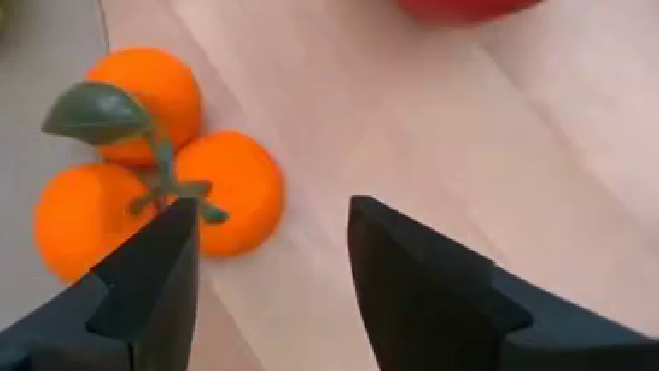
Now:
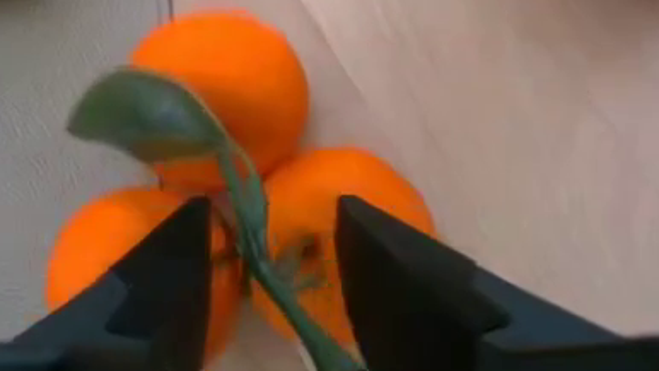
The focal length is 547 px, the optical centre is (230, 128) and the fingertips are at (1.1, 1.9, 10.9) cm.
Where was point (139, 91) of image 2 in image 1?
[95, 93]
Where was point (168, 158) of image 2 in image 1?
[111, 141]
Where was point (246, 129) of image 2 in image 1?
[163, 114]
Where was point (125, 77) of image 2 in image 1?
[83, 86]
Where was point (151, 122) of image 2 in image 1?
[103, 112]
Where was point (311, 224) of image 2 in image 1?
[210, 177]
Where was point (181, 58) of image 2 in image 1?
[119, 75]
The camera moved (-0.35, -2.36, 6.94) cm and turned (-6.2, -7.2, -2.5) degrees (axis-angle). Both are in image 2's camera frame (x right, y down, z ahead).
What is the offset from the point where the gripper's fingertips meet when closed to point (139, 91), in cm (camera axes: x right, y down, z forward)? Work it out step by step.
Match in image 1: (95, 93)
Lens distortion: small
Corrected for the turn = (95, 93) rotated by (6.2, 7.2, 2.5) degrees = (168, 30)
Parallax in y = 30 - 91 = -61 px
Pixels from centre = 30 - 128 = -98 px
Depth = (focal length · move down - pixels from centre · move ahead) / parallax = (547 · (-2.36) - (-98) · 6.94) / (-61) = (-1290.92 - (-680.12)) / (-61) = -610.8 / (-61) = 10.0 cm
Right of the camera = (x - centre x) · depth / focal length = (139 - 230) · 10.0 / 547 = -1.7 cm
Down from the camera = (y - centre y) · depth / focal length = (91 - 128) · 10.0 / 547 = -0.7 cm
From the fingertips = (right, down, depth) - fingertips = (-1.7, -0.7, 10.0) - (1.1, 1.9, 10.9) = (-2.8, -2.6, -0.9) cm
Between the fingers? no
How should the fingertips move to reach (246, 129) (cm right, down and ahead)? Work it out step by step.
Match in image 1: (163, 114)
Lens distortion: small
Corrected for the turn = (163, 114) rotated by (6.2, 7.2, 2.5) degrees = (234, 53)
Parallax in y = 53 - 129 = -76 px
Pixels from centre = 53 - 128 = -75 px
Depth = (focal length · move down - pixels from centre · move ahead) / parallax = (547 · (-2.36) - (-75) · 6.94) / (-76) = (-1290.92 - (-520.5)) / (-76) = -770.42 / (-76) = 10.1 cm
Right of the camera = (x - centre x) · depth / focal length = (246 - 230) · 10.1 / 547 = 0.3 cm
Down from the camera = (y - centre y) · depth / focal length = (129 - 128) · 10.1 / 547 = 0.0 cm
From the fingertips = (right, down, depth) - fingertips = (0.3, 0.0, 10.1) - (1.1, 1.9, 10.9) = (-0.8, -1.9, -0.8) cm
Between the fingers? no
